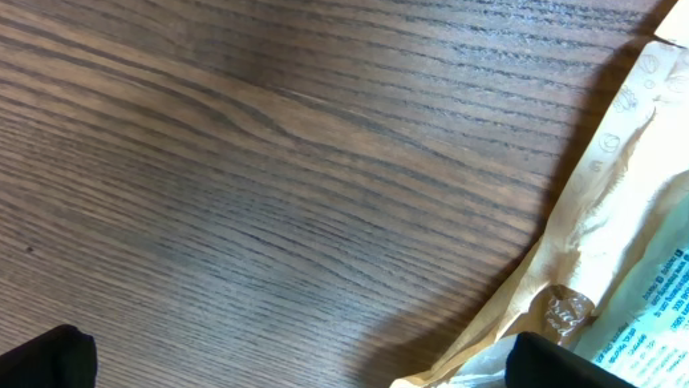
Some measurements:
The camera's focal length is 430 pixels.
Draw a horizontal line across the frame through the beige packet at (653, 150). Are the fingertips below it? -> yes
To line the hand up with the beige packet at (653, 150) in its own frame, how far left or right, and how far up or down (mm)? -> right: 107 mm and up: 29 mm
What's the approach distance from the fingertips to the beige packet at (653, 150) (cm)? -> 5.0 cm
